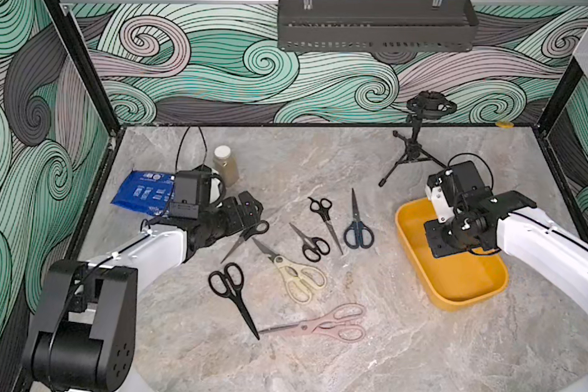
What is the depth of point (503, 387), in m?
0.813
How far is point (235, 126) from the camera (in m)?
1.237
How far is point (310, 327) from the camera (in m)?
0.876
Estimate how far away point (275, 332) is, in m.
0.877
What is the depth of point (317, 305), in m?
0.912
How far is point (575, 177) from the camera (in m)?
1.143
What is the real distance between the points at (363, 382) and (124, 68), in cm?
91.7
